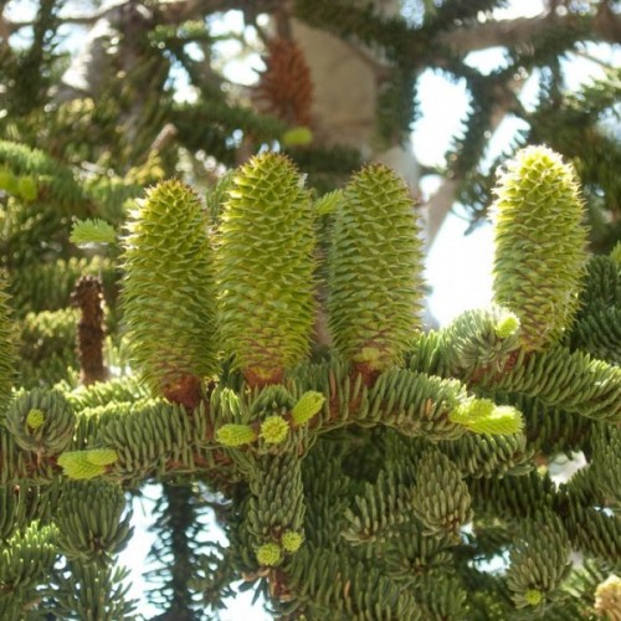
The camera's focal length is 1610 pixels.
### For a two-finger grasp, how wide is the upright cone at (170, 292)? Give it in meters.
0.047 m

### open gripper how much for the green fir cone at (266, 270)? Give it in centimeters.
4.9 cm

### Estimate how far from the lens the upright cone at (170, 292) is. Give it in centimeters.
85.0 cm

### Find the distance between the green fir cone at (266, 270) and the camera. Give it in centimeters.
83.0 cm

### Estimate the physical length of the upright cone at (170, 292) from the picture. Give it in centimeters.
11.6 cm

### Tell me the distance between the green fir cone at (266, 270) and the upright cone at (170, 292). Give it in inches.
2.2 in

